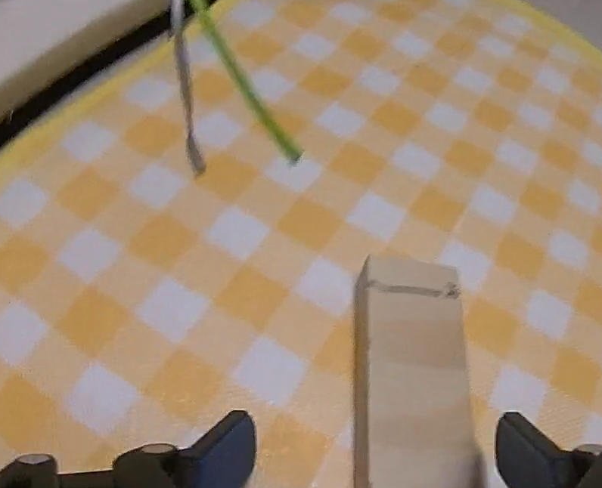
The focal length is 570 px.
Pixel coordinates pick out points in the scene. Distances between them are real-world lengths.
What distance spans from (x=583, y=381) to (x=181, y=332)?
0.489ft

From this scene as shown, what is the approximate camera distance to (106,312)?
0.602ft

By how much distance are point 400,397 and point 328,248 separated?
0.07m

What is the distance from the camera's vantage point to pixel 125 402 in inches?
6.55

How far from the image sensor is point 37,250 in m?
0.19

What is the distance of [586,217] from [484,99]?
84mm

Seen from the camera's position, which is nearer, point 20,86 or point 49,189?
point 49,189

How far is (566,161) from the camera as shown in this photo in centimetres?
26.6

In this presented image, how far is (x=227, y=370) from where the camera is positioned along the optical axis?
0.583ft

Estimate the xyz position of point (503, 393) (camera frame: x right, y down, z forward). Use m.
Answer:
(0.071, 0.053, 0.185)

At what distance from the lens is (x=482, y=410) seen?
0.593 ft

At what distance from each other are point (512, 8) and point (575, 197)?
16.4 centimetres

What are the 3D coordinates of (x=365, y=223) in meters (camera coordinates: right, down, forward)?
(0.025, -0.008, 0.222)

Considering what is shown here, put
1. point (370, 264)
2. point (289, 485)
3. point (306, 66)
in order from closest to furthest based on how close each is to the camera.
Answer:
point (289, 485)
point (370, 264)
point (306, 66)

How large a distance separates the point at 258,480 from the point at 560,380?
11.7 centimetres

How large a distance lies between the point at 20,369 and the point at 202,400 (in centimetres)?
6.3

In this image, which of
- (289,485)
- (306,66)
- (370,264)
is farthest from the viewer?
(306,66)

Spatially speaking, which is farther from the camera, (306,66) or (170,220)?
(306,66)

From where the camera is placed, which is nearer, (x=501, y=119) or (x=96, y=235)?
(x=96, y=235)

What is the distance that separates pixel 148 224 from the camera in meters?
0.21

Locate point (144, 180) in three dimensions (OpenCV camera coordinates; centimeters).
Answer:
(-6.3, -2.6, 22.0)

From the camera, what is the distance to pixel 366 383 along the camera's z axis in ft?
0.55

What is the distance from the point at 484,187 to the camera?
0.24 metres
